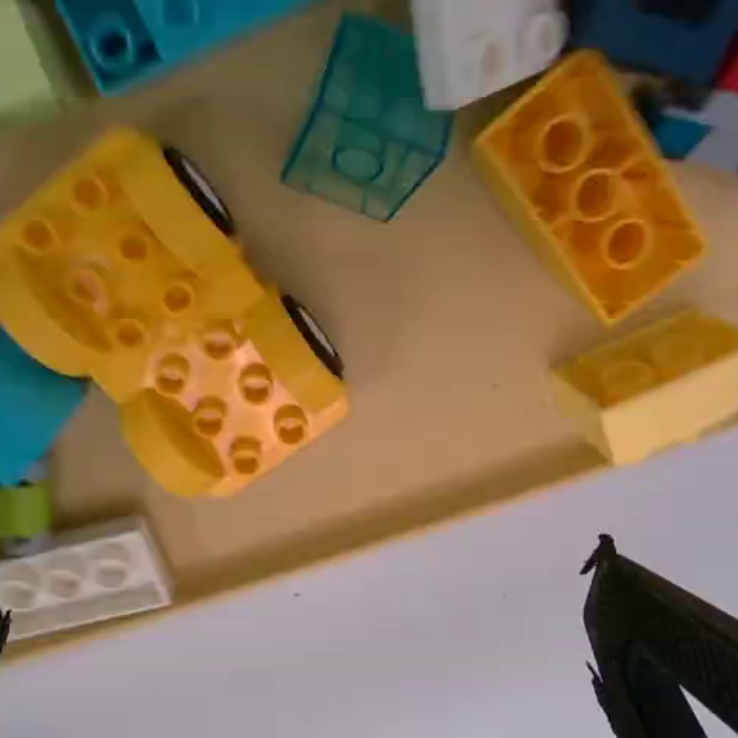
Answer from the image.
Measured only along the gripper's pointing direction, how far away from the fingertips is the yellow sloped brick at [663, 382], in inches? Looks like 3.0 in.
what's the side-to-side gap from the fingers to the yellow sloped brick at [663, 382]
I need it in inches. Estimate: 4.0 in to the right.
